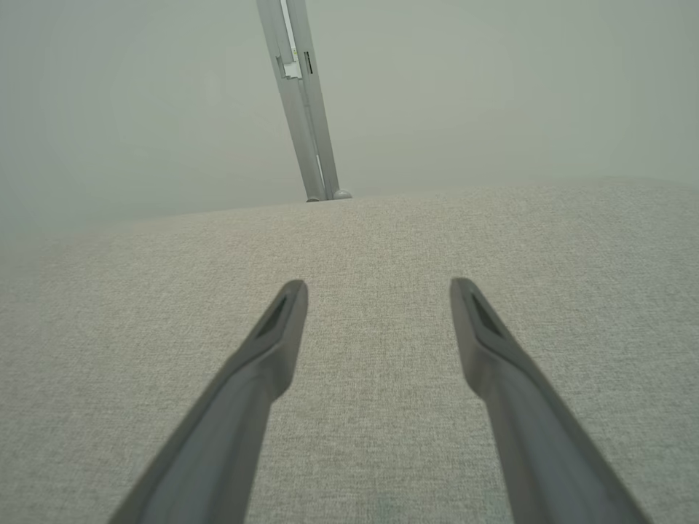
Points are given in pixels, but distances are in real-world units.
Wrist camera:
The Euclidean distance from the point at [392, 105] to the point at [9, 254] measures 0.570 m.
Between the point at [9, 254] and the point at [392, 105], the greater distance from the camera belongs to the point at [392, 105].
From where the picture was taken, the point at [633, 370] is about 0.185 m away.
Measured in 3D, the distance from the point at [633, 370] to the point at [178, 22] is 0.720 m.
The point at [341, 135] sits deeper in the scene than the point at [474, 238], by 0.338 m.
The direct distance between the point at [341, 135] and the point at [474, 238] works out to 0.414 m.
